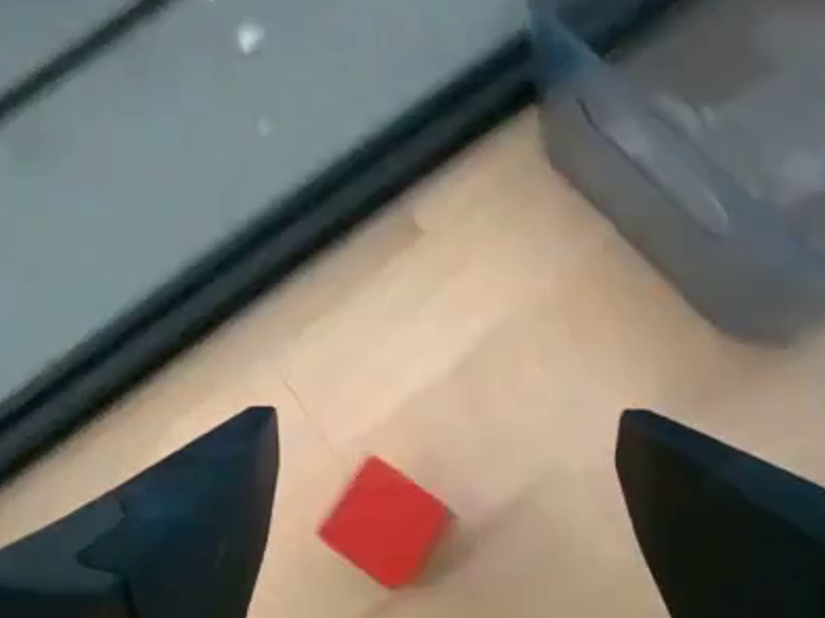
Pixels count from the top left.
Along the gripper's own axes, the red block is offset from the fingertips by 1.0 cm to the left, 6.4 cm down and 6.9 cm forward.
